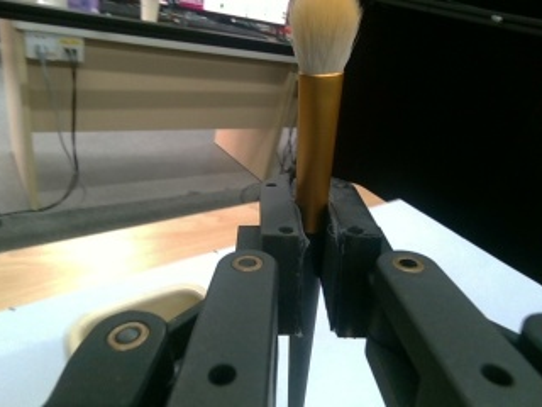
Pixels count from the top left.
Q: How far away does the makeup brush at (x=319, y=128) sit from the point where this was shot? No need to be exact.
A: ~8 centimetres
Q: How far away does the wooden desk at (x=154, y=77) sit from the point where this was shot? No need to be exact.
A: ~149 centimetres
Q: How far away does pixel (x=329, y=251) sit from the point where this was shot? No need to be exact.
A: ~9 centimetres
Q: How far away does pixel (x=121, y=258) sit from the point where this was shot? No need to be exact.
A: ~41 centimetres
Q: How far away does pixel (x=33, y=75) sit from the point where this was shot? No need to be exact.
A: ~125 centimetres
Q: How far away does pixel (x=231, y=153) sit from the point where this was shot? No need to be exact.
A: ~240 centimetres
